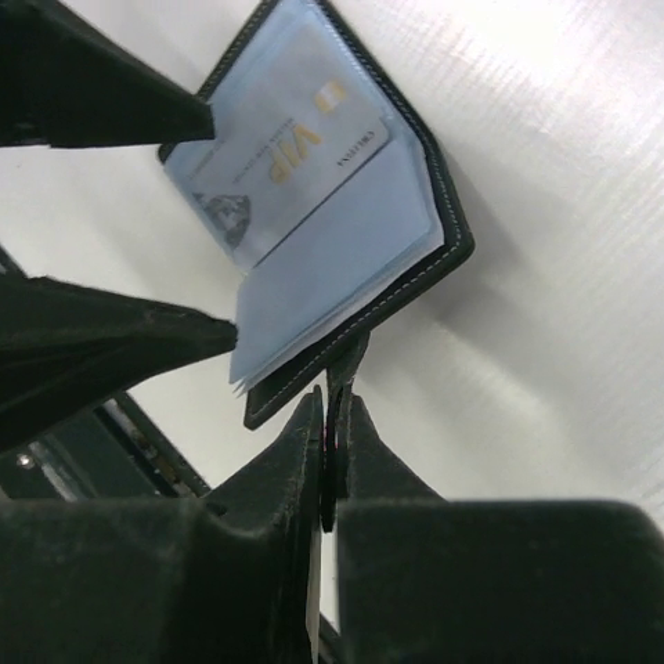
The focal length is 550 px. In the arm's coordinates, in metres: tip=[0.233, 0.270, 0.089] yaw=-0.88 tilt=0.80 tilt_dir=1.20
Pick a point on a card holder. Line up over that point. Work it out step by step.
Card holder: pixel (273, 393)
Spot straight below the gripper: (428, 351)
Offset right in the picture ≈ -0.032 m
Offset up in the picture ≈ -0.004 m
Picture right, in the arm's axes = (cos(yaw), sin(yaw)) = (cos(-0.88), sin(-0.88)) = (0.637, -0.771)
Picture up, in the arm's axes = (-sin(yaw), cos(yaw)) = (0.771, 0.637)
Move = offset right * picture right + offset up * picture up = -0.032 * (0.637, -0.771) + (-0.004) * (0.771, 0.637) = (-0.023, 0.022) m
Target = tip + move = (0.233, 0.270) + (-0.023, 0.022) = (0.210, 0.292) m
Distance to move = sqrt((-0.023)^2 + 0.022^2) = 0.032 m
Already lined up (within 0.02 m)? 0.032 >= 0.02, so no
